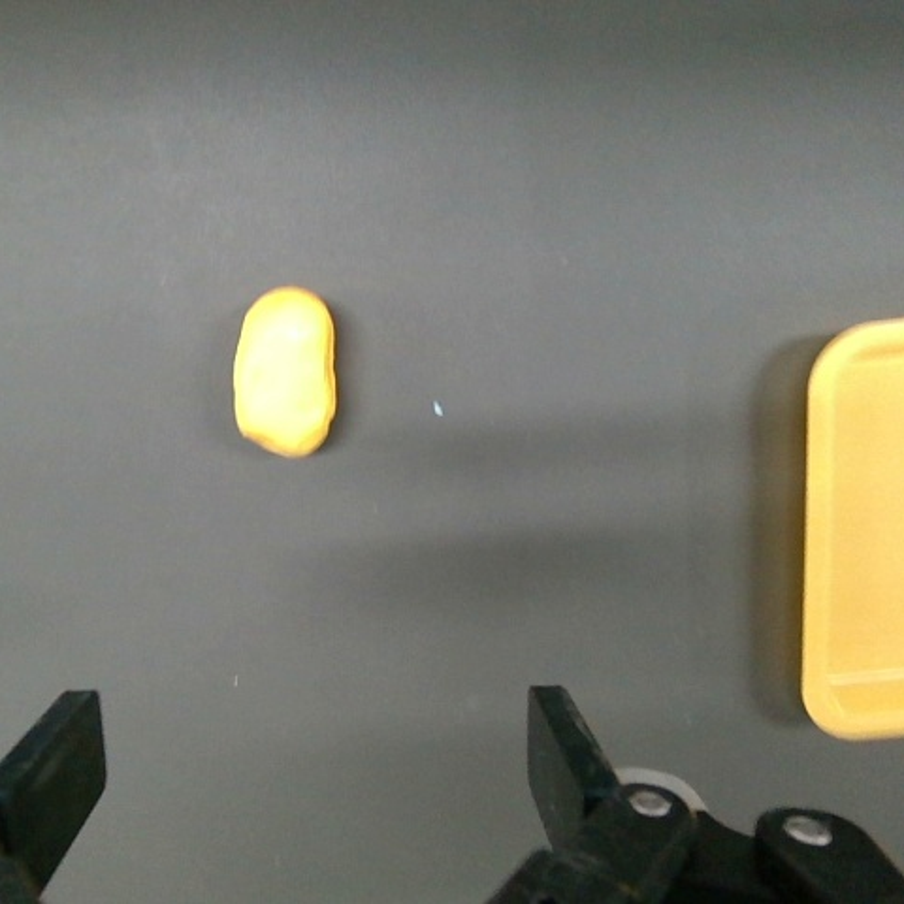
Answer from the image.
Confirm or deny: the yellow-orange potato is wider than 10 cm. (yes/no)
no

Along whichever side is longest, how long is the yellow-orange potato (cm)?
9.5 cm

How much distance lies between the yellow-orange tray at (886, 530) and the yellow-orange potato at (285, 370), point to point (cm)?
38.8 cm

